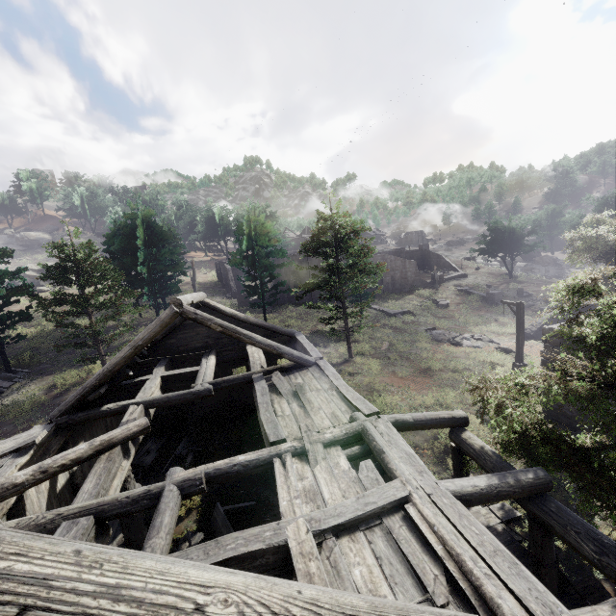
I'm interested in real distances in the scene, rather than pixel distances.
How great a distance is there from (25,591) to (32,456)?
9.30m

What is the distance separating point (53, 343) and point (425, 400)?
30.5 m

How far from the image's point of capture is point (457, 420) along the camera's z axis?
26.3 ft

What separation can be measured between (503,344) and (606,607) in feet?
80.6

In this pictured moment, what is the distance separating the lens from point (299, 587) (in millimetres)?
2359

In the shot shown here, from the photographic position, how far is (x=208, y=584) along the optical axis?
2039 millimetres

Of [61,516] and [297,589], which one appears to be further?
[61,516]

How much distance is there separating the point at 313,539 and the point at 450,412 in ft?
16.6

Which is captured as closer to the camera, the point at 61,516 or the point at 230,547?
the point at 230,547

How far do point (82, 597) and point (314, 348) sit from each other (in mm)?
11725

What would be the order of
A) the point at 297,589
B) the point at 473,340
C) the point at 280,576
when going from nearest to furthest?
the point at 297,589 → the point at 280,576 → the point at 473,340

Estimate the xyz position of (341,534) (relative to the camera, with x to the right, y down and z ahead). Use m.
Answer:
(0.54, 3.66, 4.98)

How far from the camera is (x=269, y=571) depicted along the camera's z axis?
4789mm

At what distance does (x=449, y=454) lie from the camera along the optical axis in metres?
12.8

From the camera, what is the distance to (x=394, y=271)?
147 feet

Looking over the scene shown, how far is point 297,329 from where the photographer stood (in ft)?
95.7

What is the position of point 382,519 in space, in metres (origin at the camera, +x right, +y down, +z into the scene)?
(1.24, 3.50, 5.11)

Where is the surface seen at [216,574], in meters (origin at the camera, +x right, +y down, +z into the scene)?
(-0.64, 1.85, 2.14)

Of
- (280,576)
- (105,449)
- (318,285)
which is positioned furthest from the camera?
(318,285)

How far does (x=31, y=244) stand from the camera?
72.0 metres

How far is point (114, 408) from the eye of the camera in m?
10.1

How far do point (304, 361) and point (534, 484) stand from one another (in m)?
7.41

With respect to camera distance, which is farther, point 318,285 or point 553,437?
point 318,285
